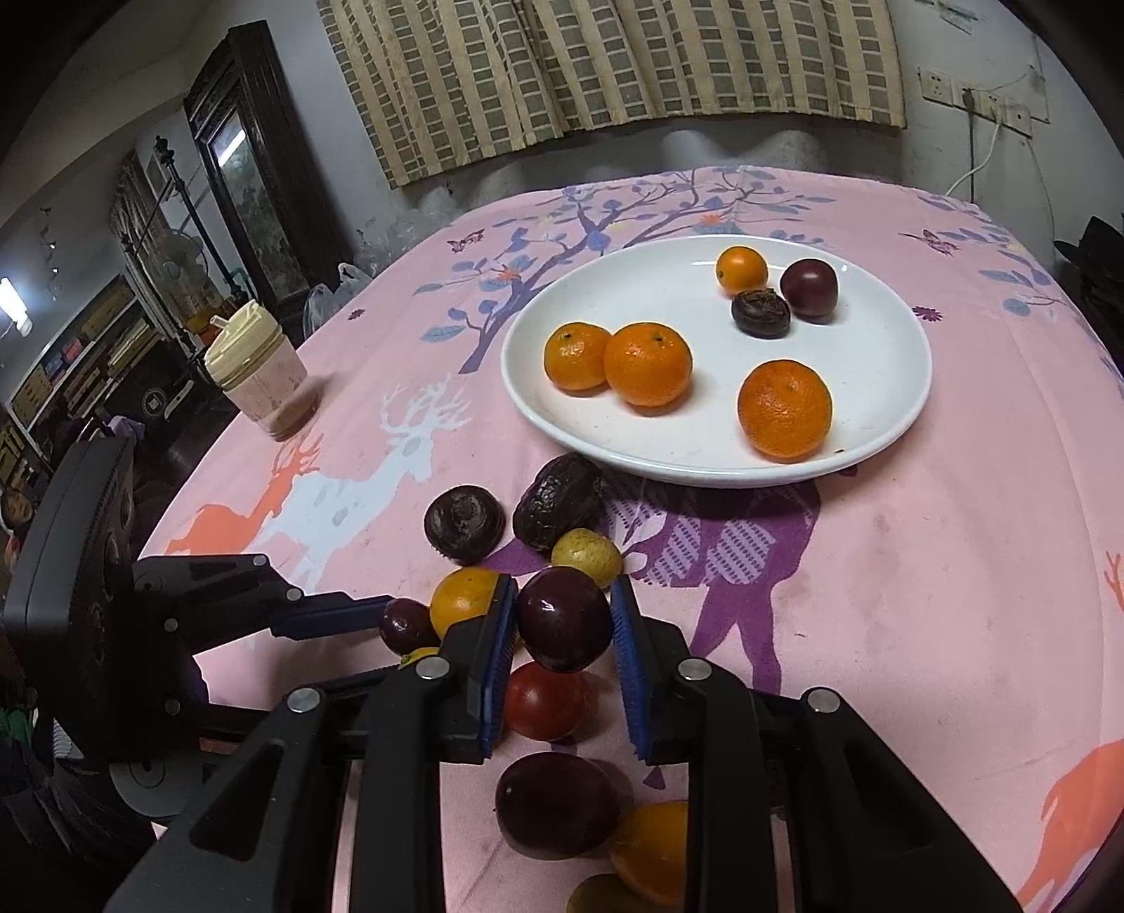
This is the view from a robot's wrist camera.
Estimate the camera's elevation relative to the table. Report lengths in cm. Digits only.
15.9
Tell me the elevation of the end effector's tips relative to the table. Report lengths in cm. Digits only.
4.1
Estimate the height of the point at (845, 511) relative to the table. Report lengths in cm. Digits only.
0.0
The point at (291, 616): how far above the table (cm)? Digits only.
4.6
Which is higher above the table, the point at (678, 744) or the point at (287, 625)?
point at (678, 744)
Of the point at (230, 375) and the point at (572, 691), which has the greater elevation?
point at (230, 375)
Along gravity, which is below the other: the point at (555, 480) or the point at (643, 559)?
point at (643, 559)
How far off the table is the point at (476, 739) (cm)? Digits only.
8.9
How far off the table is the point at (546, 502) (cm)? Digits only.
3.2
